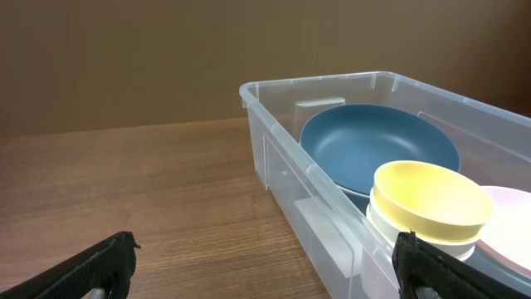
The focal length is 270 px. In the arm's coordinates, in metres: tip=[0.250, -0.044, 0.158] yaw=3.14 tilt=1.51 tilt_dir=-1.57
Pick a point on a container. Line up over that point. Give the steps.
Container: pixel (487, 131)
Where the gripper would land: below the image
Gap right in the image ≈ 0.266 m
Gap up in the image ≈ 0.223 m
Image right, in the arm's axes = (cos(yaw), sin(yaw)) = (cos(3.14), sin(3.14)) = (-1.000, 0.002)
Image up, in the arm's axes = (-sin(yaw), cos(yaw)) = (-0.002, -1.000)
Move = gap right × image right + gap up × image up = 0.266 × (-1.000, 0.002) + 0.223 × (-0.002, -1.000) = (-0.266, -0.222) m
Target = tip + move = (0.250, -0.044) + (-0.266, -0.222) = (-0.016, -0.266) m
Length of the move = √((-0.266)² + (-0.222)²) = 0.346 m
Lined up already (within 0.02 m)? 0.346 ≥ 0.02, so no
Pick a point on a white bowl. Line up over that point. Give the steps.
White bowl: pixel (460, 250)
Where the gripper would land: below the image
Gap right in the image ≈ 0.129 m
Gap up in the image ≈ 0.054 m
Image right, in the arm's axes = (cos(yaw), sin(yaw)) = (cos(3.14), sin(3.14)) = (-1.000, 0.002)
Image up, in the arm's axes = (-sin(yaw), cos(yaw)) = (-0.002, -1.000)
Move = gap right × image right + gap up × image up = 0.129 × (-1.000, 0.002) + 0.054 × (-0.002, -1.000) = (-0.129, -0.054) m
Target = tip + move = (0.250, -0.044) + (-0.129, -0.054) = (0.121, -0.098) m
Length of the move = √((-0.129)² + (-0.054)²) = 0.140 m
Lined up already (within 0.02 m)? 0.140 ≥ 0.02, so no
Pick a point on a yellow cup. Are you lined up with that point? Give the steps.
Yellow cup: pixel (430, 199)
Where the gripper would land: below the image
Gap right in the image ≈ 0.134 m
Gap up in the image ≈ 0.103 m
Image right, in the arm's axes = (cos(yaw), sin(yaw)) = (cos(3.14), sin(3.14)) = (-1.000, 0.002)
Image up, in the arm's axes = (-sin(yaw), cos(yaw)) = (-0.002, -1.000)
Move = gap right × image right + gap up × image up = 0.134 × (-1.000, 0.002) + 0.103 × (-0.002, -1.000) = (-0.134, -0.103) m
Target = tip + move = (0.250, -0.044) + (-0.134, -0.103) = (0.116, -0.147) m
Length of the move = √((-0.134)² + (-0.103)²) = 0.169 m
Lined up (within 0.02 m)? 0.169 ≥ 0.02, so no
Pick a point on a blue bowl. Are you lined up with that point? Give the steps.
Blue bowl: pixel (357, 136)
Where the gripper would land: below the image
Gap right in the image ≈ 0.144 m
Gap up in the image ≈ 0.312 m
Image right, in the arm's axes = (cos(yaw), sin(yaw)) = (cos(3.14), sin(3.14)) = (-1.000, 0.002)
Image up, in the arm's axes = (-sin(yaw), cos(yaw)) = (-0.002, -1.000)
Move = gap right × image right + gap up × image up = 0.144 × (-1.000, 0.002) + 0.312 × (-0.002, -1.000) = (-0.145, -0.312) m
Target = tip + move = (0.250, -0.044) + (-0.145, -0.312) = (0.105, -0.356) m
Length of the move = √((-0.145)² + (-0.312)²) = 0.344 m
Lined up (within 0.02 m)? 0.344 ≥ 0.02, so no
